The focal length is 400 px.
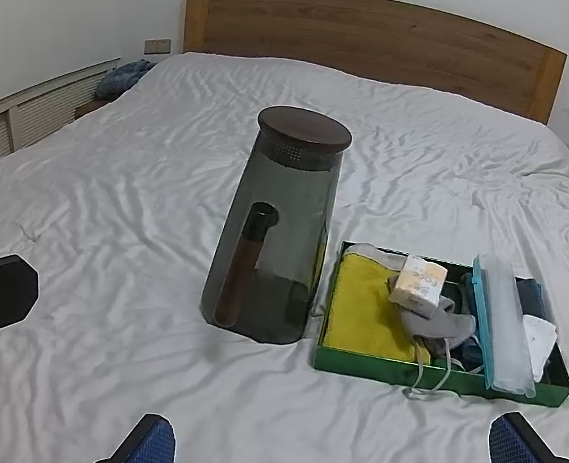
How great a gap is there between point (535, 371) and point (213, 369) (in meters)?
0.330

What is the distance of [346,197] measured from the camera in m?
0.696

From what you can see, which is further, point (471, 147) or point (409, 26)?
point (409, 26)

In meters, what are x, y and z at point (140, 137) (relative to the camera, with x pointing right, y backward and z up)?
(-0.351, -0.911, 0.238)

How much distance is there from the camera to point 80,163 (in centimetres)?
77.2

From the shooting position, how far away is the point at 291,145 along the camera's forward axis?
0.316m

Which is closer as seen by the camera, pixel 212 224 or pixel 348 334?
pixel 348 334

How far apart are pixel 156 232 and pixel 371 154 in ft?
1.835

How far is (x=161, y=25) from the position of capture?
177.9cm

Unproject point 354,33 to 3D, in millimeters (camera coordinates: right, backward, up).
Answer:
(270, -1566, 879)

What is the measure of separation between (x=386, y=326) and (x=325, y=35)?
60.52 inches

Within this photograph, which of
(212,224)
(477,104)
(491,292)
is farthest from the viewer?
(477,104)

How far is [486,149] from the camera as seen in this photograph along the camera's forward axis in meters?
1.090

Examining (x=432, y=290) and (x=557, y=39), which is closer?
(x=432, y=290)

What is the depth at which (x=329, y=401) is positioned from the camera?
1.082ft

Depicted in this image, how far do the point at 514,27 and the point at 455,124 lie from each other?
2.588ft

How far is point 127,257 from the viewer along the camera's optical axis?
49.7 centimetres

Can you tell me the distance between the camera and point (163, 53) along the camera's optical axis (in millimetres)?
1861

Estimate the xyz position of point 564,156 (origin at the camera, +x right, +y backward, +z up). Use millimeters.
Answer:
(933, -1104, 306)

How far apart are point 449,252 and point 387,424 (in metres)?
0.338

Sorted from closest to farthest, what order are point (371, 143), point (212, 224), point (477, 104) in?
point (212, 224)
point (371, 143)
point (477, 104)

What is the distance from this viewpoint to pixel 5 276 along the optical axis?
0.267 feet

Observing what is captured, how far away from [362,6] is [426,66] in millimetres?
383
